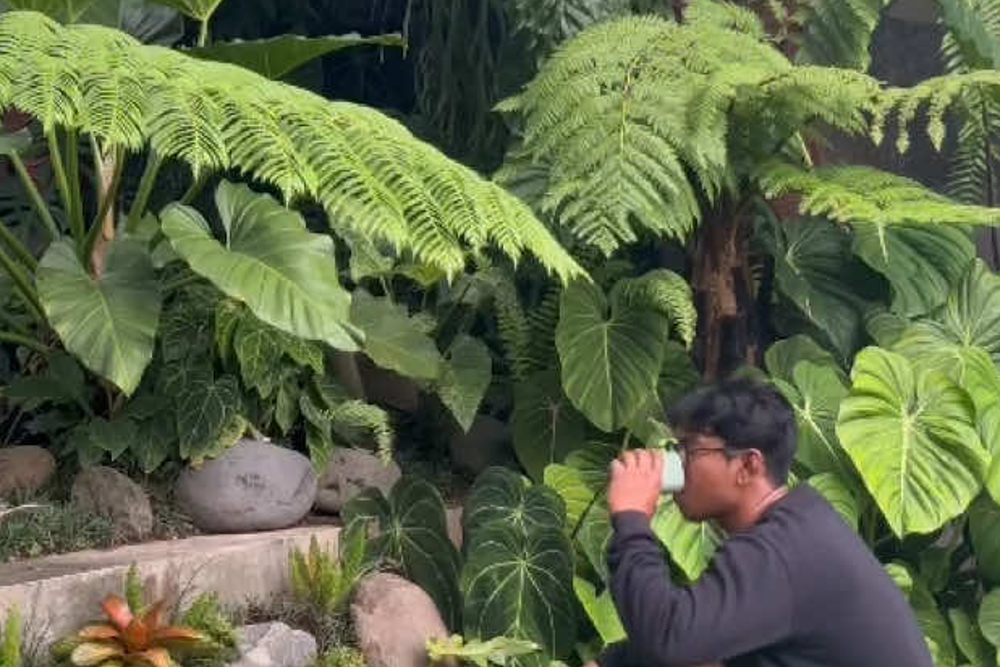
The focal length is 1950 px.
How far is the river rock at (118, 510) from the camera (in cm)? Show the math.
Edge pixels: (78, 472), (153, 537)
Real size ≈ 18.8 cm
Size in the image = √((153 − 78)² + (537 − 472)²) = 99 px
Distance = focal length × real size / size in the image = 1950 × 18.8 / 99 = 370.3 cm
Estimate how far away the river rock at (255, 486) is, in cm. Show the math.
Edge pixels: (177, 484), (317, 484)
Real size ≈ 27.2 cm
Size in the image = 317 − 177 = 140 px
Distance = focal length × real size / size in the image = 1950 × 27.2 / 140 = 378.9 cm
